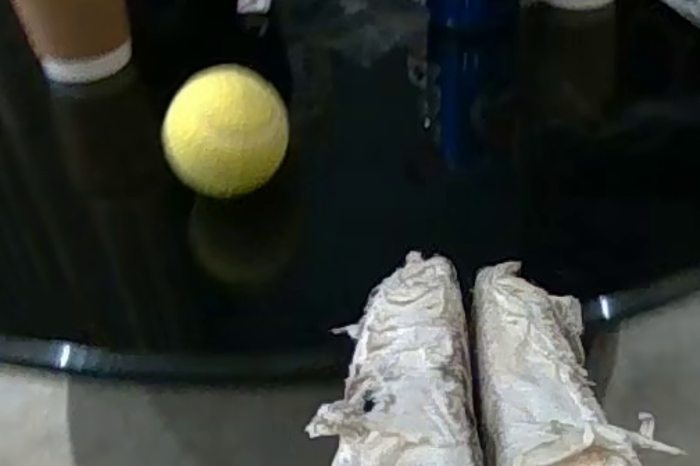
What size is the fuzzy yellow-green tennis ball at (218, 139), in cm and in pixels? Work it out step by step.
True size ~ 6.8 cm
Edges: (180, 178), (271, 87)
Size in the image = sqrt((271 - 180)**2 + (178 - 87)**2) = 129 px
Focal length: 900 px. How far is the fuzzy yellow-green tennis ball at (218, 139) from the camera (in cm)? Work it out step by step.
Distance = focal length * true size / size in the image = 900 * 6.8 / 129 = 47.4 cm
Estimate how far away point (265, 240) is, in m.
0.472
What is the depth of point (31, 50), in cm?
63.3
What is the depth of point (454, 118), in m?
0.546
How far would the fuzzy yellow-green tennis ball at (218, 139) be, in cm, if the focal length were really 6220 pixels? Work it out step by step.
Distance = focal length * true size / size in the image = 6220 * 6.8 / 129 = 327.9 cm
